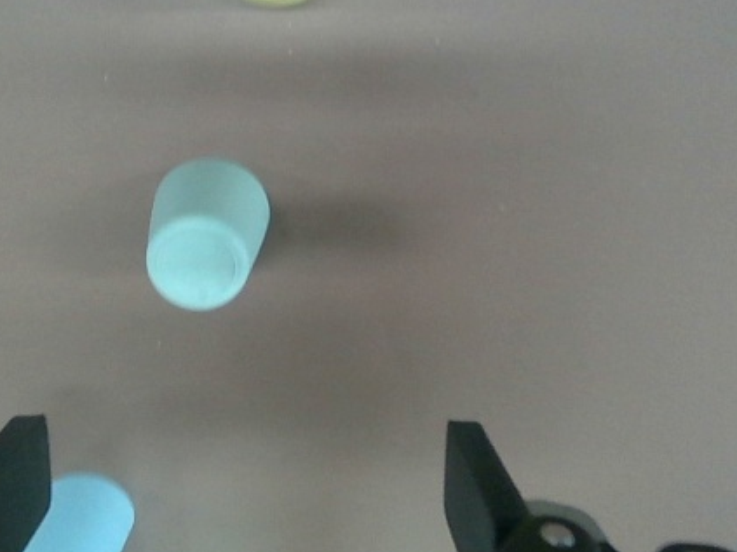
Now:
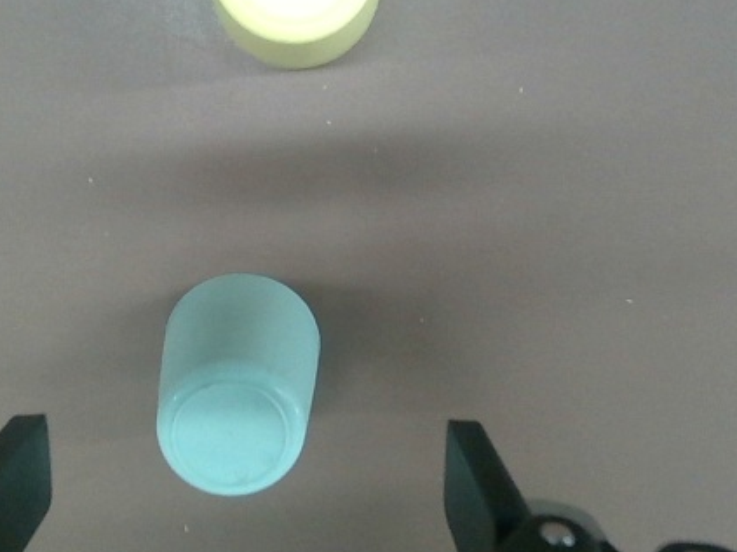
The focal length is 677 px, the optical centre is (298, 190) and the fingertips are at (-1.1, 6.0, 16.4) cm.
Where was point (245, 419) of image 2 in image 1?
[208, 258]
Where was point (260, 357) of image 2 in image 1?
[225, 217]
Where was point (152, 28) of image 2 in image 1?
out of view
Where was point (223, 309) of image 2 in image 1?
[201, 182]
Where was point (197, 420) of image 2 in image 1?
[175, 255]
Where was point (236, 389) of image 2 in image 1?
[204, 237]
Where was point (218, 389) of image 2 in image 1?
[192, 235]
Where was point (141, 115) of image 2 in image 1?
[148, 32]
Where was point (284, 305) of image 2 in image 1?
[247, 183]
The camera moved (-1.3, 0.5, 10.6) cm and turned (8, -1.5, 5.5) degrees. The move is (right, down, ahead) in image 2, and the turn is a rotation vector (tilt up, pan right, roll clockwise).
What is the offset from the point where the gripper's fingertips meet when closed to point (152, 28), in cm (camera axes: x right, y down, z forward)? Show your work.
Same point in image 1: out of view, so can't triangulate
Depth ≈ 30.1 cm
Right of the camera = (x - centre x) · depth / focal length = (152 - 298) · 30.1 / 677 = -6.5 cm
Down from the camera = (y - centre y) · depth / focal length = (28 - 190) · 30.1 / 677 = -7.2 cm
Offset = (right, down, depth) - fingertips = (-6.5, -7.2, 30.1) - (-1.1, 6.0, 16.4) = (-5.4, -13.2, 13.7) cm
Would closing now pinch that exact spot? no
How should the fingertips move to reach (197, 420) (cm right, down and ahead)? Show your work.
Same point in image 1: (175, 255)
Lens distortion: small
Corrected for the turn = (175, 255) rotated by (-8, 1.5, -5.5) degrees = (202, 363)
Disparity in y = 363 - 420 = -57 px
Pixels from centre = 363 - 190 = 173 px
Depth = (focal length · move down - pixels from centre · move ahead) / disparity = (677 · 0.5 - 173 · 10.6) / (-57) = (338.5 - 1833.8) / (-57) = -1495.3 / (-57) = 26.2 cm
Right of the camera = (x - centre x) · depth / focal length = (197 - 298) · 26.2 / 677 = -3.9 cm
Down from the camera = (y - centre y) · depth / focal length = (420 - 190) · 26.2 / 677 = 8.9 cm
Offset = (right, down, depth) - fingertips = (-3.9, 8.9, 26.2) - (-1.1, 6.0, 16.4) = (-2.8, 2.9, 9.8) cm
Would closing now pinch that exact spot? no
